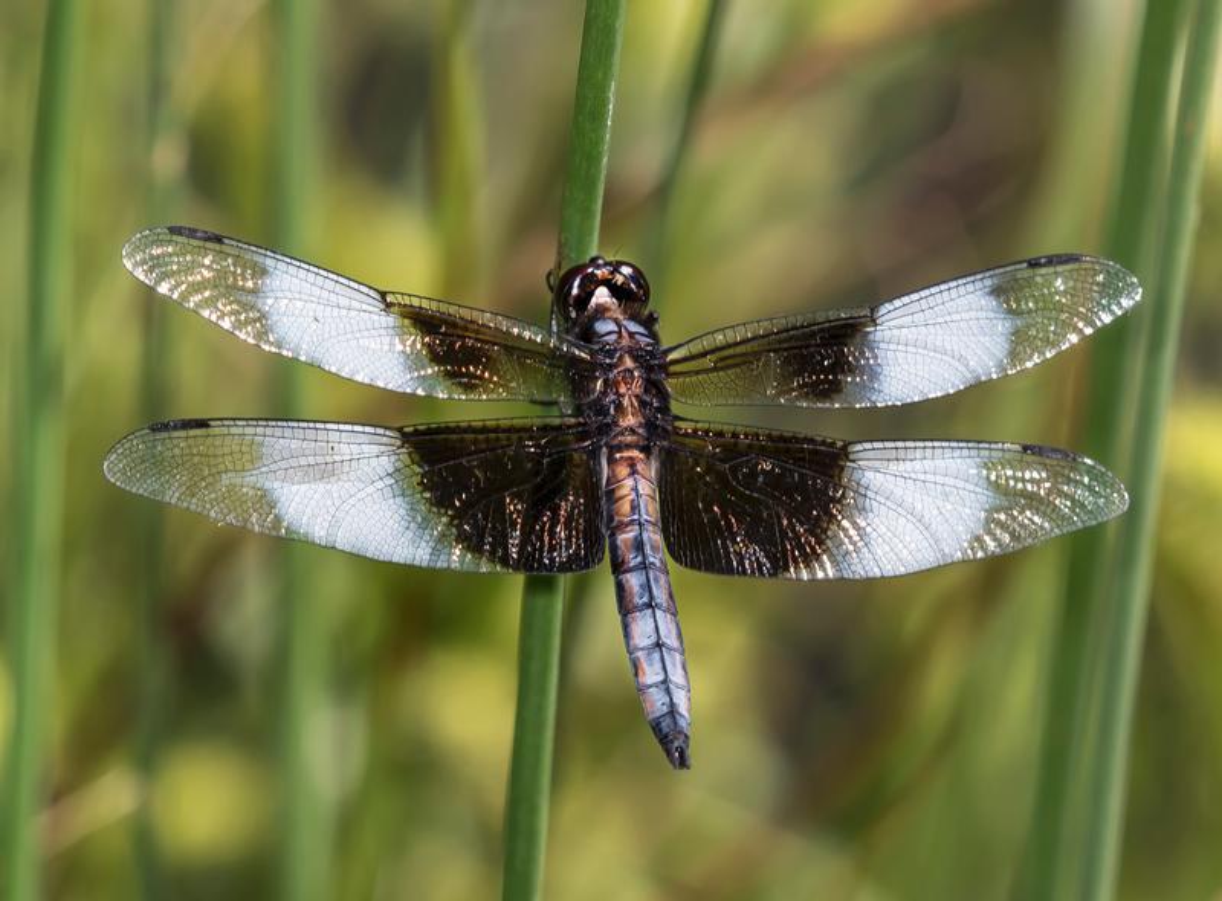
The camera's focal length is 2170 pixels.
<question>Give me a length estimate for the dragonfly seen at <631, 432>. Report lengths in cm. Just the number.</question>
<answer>7.4</answer>
